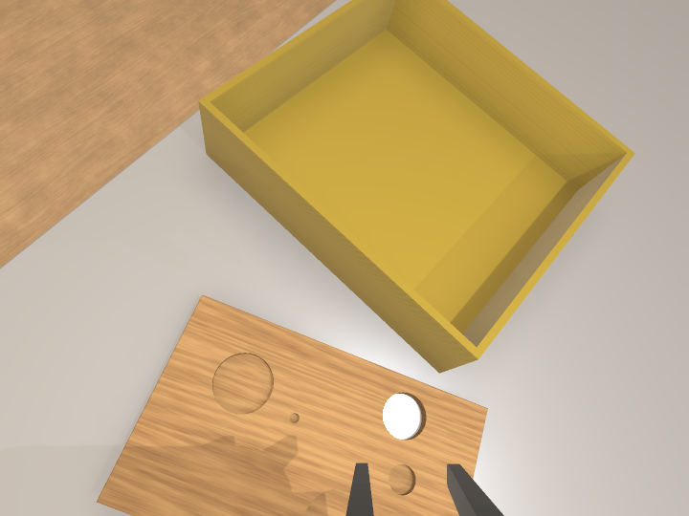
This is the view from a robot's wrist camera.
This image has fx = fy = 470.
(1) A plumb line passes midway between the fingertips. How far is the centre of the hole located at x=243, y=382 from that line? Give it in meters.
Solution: 0.08 meters
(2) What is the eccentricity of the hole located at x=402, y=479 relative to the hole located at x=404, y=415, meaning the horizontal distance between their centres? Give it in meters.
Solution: 0.04 meters
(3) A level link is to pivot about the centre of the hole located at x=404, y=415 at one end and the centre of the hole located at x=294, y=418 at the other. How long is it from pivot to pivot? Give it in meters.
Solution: 0.07 meters
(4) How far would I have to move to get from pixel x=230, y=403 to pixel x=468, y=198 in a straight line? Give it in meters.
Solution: 0.25 meters
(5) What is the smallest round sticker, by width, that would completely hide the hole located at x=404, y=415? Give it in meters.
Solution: 0.03 meters
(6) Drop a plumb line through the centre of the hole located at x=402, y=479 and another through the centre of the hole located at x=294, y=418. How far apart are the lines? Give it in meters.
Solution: 0.08 meters
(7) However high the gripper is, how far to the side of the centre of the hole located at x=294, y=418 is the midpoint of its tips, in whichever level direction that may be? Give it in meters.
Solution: 0.04 meters
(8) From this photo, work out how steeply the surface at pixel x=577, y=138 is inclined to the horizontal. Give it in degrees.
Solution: 90°
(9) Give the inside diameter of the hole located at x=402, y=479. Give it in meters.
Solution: 0.02 meters
